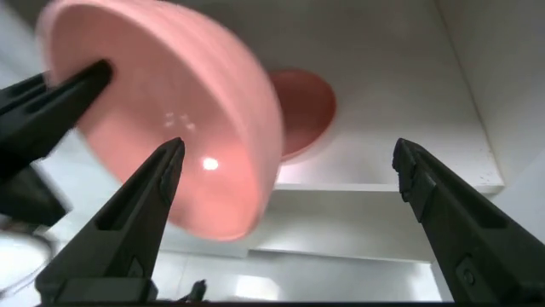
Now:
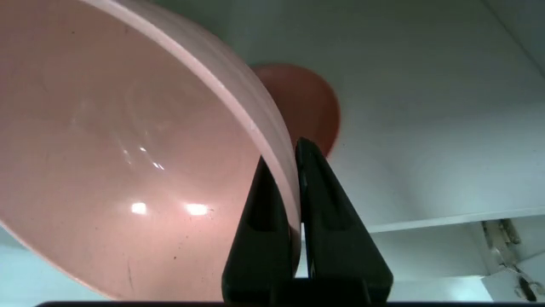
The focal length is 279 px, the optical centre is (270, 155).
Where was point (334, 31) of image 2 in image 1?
[343, 52]
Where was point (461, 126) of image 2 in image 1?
[410, 130]
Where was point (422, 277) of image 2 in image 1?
[383, 254]
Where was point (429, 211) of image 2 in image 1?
[377, 177]
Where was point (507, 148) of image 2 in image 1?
[434, 147]
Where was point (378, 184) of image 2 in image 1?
[349, 158]
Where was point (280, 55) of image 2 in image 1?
[301, 64]
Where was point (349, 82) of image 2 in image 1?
[345, 90]
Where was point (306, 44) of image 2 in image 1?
[321, 59]
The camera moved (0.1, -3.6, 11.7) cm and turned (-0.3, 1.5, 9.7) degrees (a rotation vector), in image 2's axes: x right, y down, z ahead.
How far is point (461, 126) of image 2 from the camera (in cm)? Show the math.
In image 1: (410, 130)
Lens distortion: small
Corrected for the turn = (410, 130) rotated by (0.3, -1.5, -9.7) degrees = (395, 106)
Parallax in x = 395 - 461 = -66 px
Pixels from centre = 395 - 270 = 125 px
Depth = (focal length × move right - pixels from centre × move ahead) / parallax = (279 × 0.1 - 125 × 11.7) / (-66) = (27.9 - 1462.5) / (-66) = -1434.6 / (-66) = 21.7 cm
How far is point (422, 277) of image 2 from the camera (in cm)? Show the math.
In image 1: (383, 254)
Lens distortion: small
Corrected for the turn = (383, 254) rotated by (0.3, -1.5, -9.7) degrees = (389, 232)
Parallax in y = 232 - 277 = -45 px
Pixels from centre = 232 - 155 = 77 px
Depth = (focal length × move down - pixels from centre × move ahead) / parallax = (279 × (-3.6) - 77 × 11.7) / (-45) = (-1004.4 - 900.9) / (-45) = -1905.3 / (-45) = 42.3 cm
